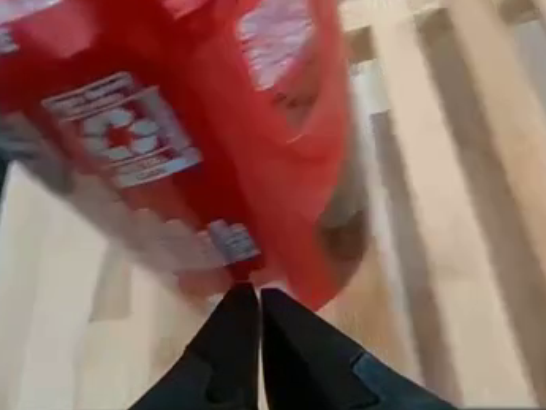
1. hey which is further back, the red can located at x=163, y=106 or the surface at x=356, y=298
surface at x=356, y=298
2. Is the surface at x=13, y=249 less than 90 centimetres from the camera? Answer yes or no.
Yes
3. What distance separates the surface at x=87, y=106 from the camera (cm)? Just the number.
7.9
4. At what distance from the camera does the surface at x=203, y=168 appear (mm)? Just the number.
94
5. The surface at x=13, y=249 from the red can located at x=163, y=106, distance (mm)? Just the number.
369
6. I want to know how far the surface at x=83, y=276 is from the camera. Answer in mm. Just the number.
366
